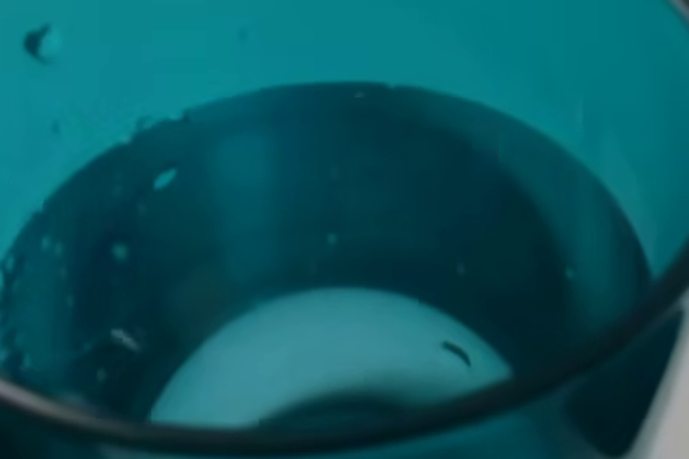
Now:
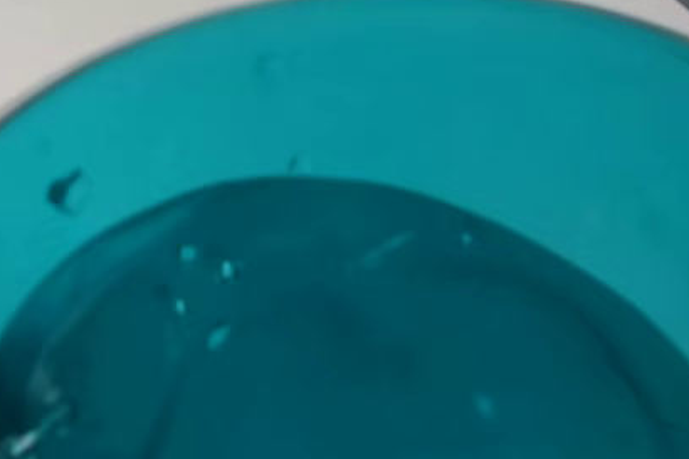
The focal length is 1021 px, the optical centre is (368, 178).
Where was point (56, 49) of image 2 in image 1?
out of view
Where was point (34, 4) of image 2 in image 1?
out of view
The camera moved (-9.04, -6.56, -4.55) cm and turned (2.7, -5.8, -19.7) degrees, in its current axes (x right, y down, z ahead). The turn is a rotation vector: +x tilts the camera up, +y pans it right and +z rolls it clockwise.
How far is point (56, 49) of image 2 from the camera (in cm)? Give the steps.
In image 1: out of view, so can't triangulate
Depth: about 35.4 cm
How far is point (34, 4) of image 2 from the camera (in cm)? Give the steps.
In image 1: out of view, so can't triangulate
Depth: about 36.9 cm
